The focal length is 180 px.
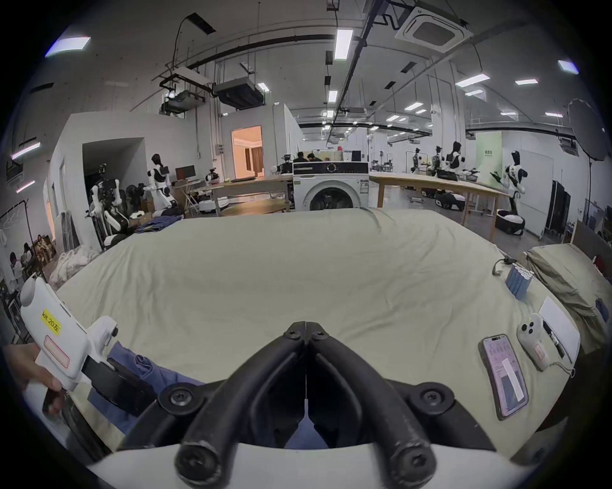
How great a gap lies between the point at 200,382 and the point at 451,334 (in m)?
0.41

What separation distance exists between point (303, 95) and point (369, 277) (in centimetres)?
852.4

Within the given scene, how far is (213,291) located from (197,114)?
6.86 metres

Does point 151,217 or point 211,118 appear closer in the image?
point 151,217

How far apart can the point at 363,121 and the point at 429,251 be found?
8367 mm

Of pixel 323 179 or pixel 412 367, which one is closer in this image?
pixel 412 367

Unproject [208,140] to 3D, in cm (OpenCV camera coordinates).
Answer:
(-317.5, -339.9, 474.6)

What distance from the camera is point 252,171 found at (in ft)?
21.21

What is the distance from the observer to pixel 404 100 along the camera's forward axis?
208.32 inches

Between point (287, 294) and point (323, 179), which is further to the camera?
point (323, 179)

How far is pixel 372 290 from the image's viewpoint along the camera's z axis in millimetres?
360

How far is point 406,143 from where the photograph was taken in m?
5.91

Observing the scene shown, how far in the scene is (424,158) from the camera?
4998 millimetres

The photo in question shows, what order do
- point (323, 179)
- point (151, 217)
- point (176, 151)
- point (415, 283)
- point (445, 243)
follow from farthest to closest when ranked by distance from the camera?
point (176, 151) > point (151, 217) > point (323, 179) > point (445, 243) > point (415, 283)

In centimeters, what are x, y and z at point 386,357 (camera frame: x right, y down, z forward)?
(11.9, 16.8, 21.8)

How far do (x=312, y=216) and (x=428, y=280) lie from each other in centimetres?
63.9

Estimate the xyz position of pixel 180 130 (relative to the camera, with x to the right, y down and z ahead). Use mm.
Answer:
(-3992, -3642, 4085)

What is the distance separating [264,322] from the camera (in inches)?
11.83

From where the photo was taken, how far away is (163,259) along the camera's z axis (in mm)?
533

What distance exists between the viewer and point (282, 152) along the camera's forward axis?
5.61 m

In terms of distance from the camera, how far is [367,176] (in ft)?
4.14

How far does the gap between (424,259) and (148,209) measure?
17.651ft

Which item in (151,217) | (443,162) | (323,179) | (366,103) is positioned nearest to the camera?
(323,179)
